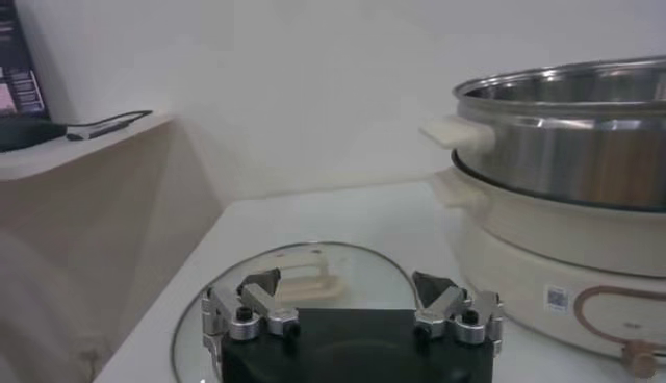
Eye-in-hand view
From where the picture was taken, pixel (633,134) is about 22 centimeters away.
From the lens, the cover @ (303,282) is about 39 centimeters away.
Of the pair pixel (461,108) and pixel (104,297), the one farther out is pixel (104,297).
